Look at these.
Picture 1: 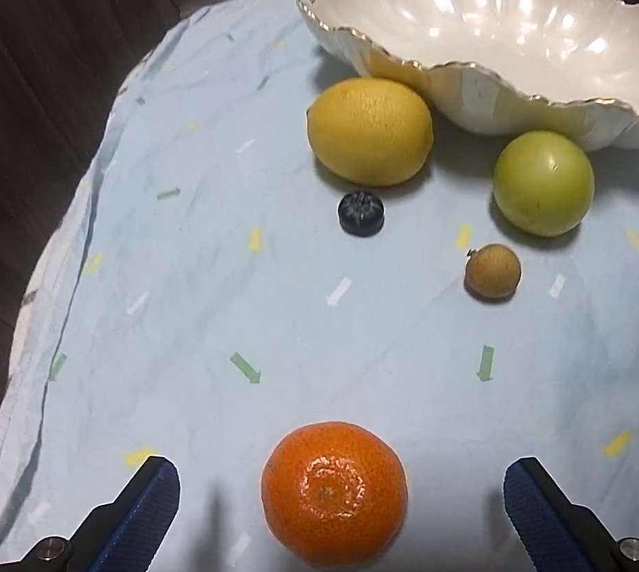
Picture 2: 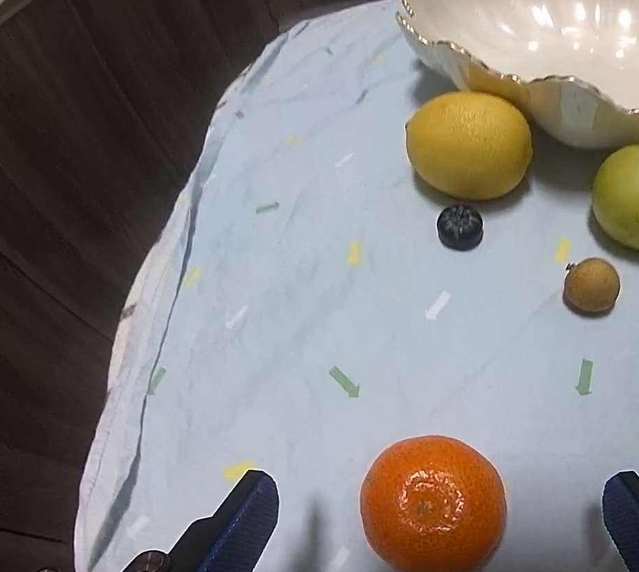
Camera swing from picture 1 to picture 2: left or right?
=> left
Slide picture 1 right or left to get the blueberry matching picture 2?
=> right
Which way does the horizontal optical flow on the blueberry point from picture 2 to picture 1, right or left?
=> left
